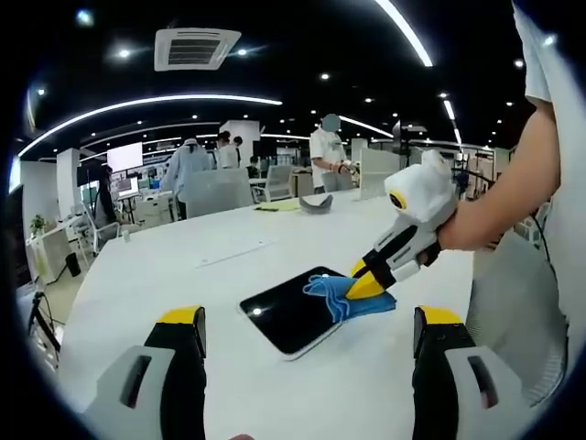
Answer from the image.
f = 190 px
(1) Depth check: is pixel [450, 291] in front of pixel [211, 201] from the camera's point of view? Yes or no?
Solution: Yes.
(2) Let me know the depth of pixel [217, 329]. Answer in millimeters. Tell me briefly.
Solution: Approximately 273 mm.
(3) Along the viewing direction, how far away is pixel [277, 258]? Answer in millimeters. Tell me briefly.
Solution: Close to 535 mm.
